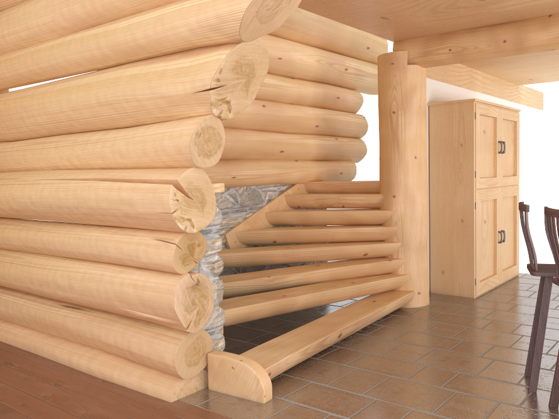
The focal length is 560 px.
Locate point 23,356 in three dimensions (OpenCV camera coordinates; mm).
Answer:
(-2264, 1301, 4959)

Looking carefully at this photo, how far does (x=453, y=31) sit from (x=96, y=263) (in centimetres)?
430

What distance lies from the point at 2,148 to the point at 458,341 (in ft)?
15.6

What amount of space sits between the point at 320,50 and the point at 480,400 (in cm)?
483

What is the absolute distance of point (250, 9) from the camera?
10.8 feet

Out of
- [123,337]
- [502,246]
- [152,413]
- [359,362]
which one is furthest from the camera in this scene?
[502,246]

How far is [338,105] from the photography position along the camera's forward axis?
761 centimetres

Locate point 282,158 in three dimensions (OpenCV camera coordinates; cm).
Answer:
(3, -62, 669)

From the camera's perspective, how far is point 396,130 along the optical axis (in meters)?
6.30

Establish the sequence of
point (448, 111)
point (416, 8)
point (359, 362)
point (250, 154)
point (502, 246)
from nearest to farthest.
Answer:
1. point (359, 362)
2. point (416, 8)
3. point (250, 154)
4. point (448, 111)
5. point (502, 246)

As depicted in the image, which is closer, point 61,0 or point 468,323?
point 61,0

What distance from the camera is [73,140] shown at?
4.76m

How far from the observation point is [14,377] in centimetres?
445

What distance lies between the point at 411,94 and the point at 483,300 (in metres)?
2.58

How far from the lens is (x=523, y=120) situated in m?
10.2

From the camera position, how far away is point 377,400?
12.6 ft

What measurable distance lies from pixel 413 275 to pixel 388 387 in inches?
98.5

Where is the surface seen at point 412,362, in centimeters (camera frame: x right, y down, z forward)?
(109, 125, 455)

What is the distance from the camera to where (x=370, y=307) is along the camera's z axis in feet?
18.5

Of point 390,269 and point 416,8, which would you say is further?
point 390,269

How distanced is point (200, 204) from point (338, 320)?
196 centimetres

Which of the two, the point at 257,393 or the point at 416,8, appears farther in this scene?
the point at 416,8

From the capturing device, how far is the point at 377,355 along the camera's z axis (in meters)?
4.74
